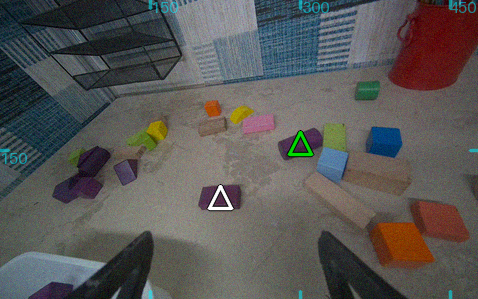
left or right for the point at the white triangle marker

Left.

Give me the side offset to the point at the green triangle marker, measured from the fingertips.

Right 3.7 inches.

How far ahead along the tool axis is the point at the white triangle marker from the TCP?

About 4.9 inches.

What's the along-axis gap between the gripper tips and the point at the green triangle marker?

About 6.6 inches.

